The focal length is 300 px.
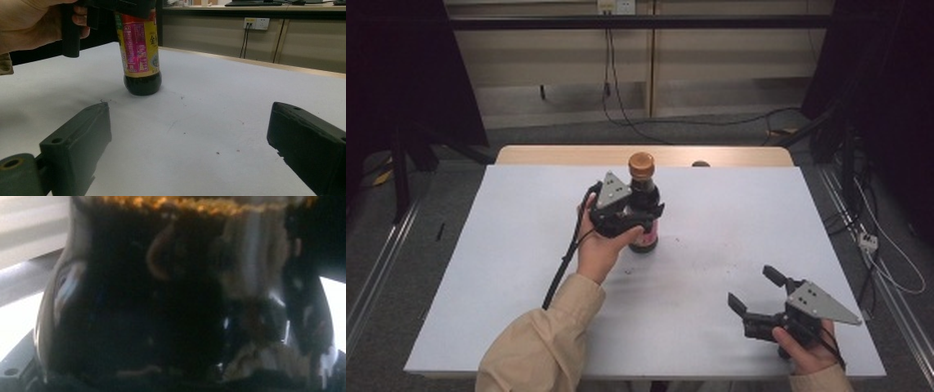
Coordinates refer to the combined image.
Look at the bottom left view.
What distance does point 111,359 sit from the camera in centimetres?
5.8

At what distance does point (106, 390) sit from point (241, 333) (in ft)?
0.10

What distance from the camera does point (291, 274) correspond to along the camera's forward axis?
0.06 m

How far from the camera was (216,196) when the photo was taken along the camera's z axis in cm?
5.1

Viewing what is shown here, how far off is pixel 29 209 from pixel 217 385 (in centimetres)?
157.8

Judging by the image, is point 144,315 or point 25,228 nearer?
point 144,315

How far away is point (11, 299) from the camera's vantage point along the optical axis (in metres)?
1.57

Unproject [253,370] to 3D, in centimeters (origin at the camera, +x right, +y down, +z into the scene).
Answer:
(1.5, 1.5, 5.9)

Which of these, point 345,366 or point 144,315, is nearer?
point 144,315

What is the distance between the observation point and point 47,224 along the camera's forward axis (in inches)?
59.72

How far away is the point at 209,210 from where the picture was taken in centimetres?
5.2

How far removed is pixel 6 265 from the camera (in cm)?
138.8

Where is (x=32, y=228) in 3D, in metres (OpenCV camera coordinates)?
(-0.702, -0.330, 1.444)

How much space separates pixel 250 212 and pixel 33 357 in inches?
2.49

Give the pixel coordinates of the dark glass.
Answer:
(189, 325)

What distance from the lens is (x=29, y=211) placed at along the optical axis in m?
1.41

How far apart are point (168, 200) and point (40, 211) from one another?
160.4 cm

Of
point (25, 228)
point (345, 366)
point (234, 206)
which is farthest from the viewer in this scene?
point (25, 228)
